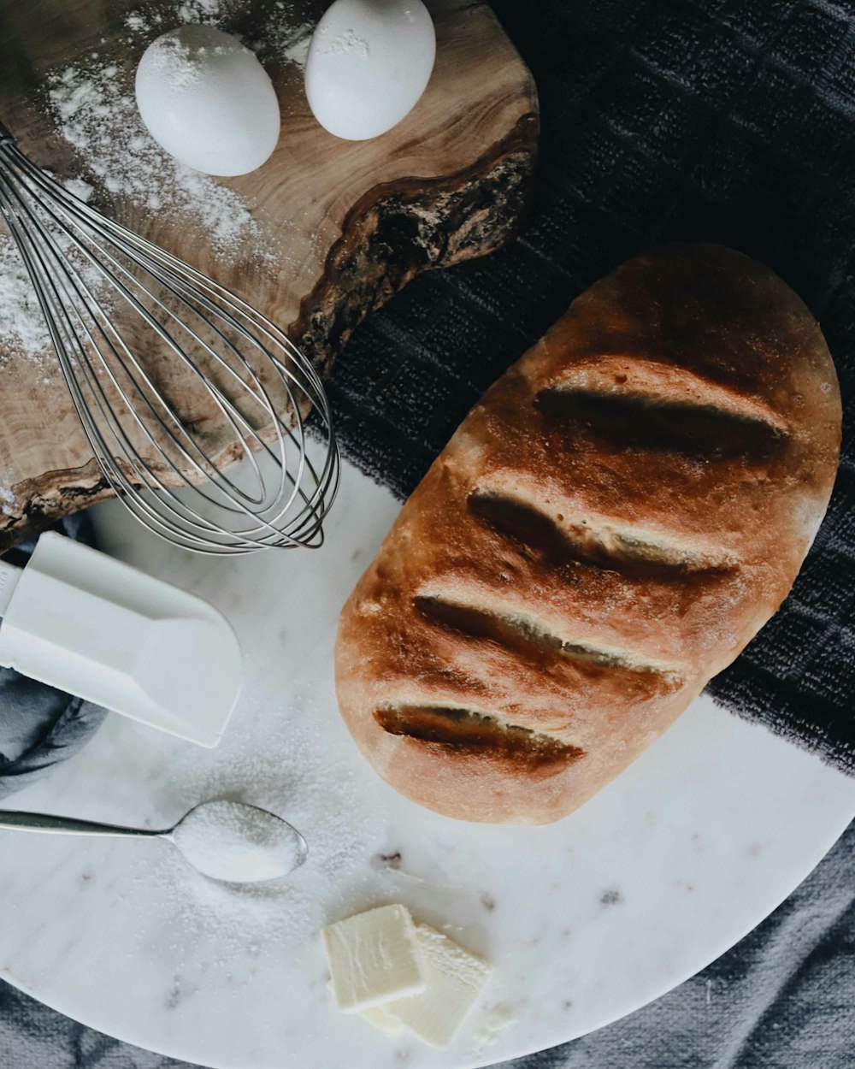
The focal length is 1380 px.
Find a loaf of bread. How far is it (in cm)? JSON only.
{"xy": [593, 540], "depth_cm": 50.6}
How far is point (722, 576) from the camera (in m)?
0.51
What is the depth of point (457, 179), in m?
0.52
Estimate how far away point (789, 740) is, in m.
0.57
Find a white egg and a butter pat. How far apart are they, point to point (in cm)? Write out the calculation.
White egg: pixel (208, 101), depth ≈ 46.6 cm
Butter pat: pixel (441, 989), depth ≈ 55.8 cm
Offset in the image plane ≈ 34.0 cm
Depth offset = 55.8 - 46.6 = 9.2 cm
Distance = sqrt(offset in the image plane^2 + depth offset^2) = sqrt(34.0^2 + 9.2^2) = 35.2 cm
